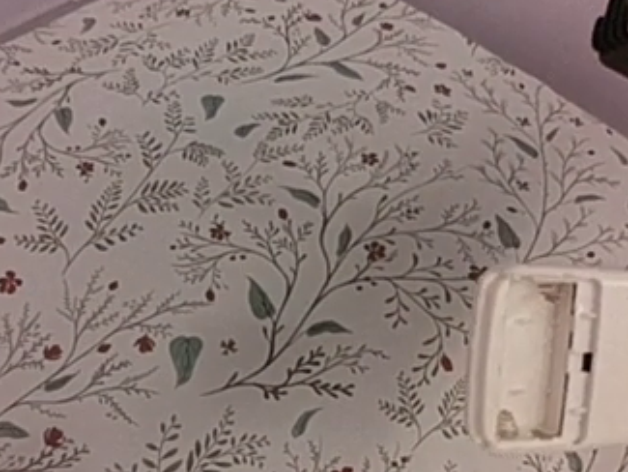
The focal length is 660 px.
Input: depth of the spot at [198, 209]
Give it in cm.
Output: 44.8 cm
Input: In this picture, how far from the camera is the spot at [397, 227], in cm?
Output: 46.5 cm
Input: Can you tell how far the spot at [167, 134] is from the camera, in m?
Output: 0.491 m
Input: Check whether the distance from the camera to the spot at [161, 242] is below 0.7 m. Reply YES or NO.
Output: YES
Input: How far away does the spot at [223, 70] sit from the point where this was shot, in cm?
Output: 55.1 cm
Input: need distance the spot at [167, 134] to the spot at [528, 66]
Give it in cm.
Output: 40.8 cm
